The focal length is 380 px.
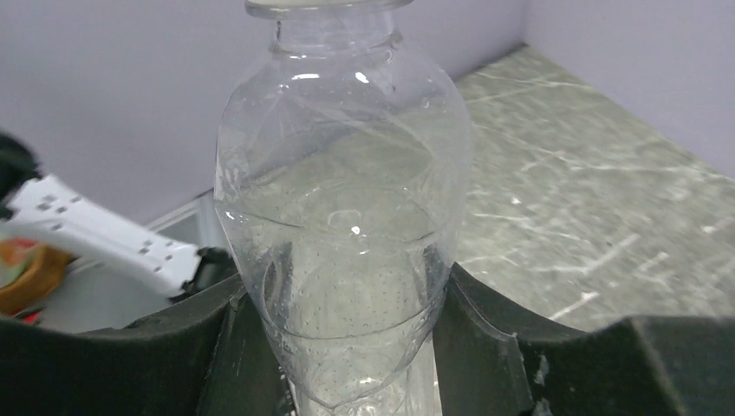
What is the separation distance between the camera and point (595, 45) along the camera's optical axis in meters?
0.67

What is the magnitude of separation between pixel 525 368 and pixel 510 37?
3.030 feet

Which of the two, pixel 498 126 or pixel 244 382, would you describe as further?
pixel 498 126

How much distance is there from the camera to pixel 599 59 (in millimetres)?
677

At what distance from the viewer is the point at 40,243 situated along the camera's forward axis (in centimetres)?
73.1

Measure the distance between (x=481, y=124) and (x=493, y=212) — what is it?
20.5 centimetres

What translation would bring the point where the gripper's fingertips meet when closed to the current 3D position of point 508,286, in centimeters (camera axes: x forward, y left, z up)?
(38.6, -19.7, -9.6)

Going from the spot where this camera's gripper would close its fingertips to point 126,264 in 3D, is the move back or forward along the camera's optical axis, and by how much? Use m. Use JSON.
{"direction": "forward", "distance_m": 0.298}

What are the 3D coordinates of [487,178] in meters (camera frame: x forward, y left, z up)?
(0.650, -0.196, 0.049)

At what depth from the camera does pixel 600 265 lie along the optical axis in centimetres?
52.0

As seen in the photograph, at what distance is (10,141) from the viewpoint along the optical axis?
0.38m

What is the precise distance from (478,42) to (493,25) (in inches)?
1.70

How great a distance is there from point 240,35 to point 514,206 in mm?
521

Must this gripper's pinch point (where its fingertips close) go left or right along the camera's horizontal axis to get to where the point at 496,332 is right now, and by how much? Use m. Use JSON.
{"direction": "right", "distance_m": 0.028}

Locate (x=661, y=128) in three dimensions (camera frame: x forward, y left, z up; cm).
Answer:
(61.7, -47.7, 12.9)

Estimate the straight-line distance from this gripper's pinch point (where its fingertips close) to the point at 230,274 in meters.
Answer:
0.43

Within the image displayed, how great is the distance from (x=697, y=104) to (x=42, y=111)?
0.98m

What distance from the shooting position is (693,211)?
1.741ft

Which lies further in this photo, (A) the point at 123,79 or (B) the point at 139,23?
(A) the point at 123,79

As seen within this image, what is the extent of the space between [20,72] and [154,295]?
1.284ft

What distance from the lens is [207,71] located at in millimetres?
621

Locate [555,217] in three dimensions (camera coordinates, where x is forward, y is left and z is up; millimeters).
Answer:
(578, -279, -18)

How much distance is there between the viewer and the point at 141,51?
56.2 cm

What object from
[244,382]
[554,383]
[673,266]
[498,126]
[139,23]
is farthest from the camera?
[498,126]

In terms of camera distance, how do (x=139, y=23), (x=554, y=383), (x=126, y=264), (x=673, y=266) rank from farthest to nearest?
(x=139, y=23)
(x=673, y=266)
(x=126, y=264)
(x=554, y=383)

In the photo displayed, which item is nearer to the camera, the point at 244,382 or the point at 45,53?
the point at 244,382

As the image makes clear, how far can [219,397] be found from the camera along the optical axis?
78mm
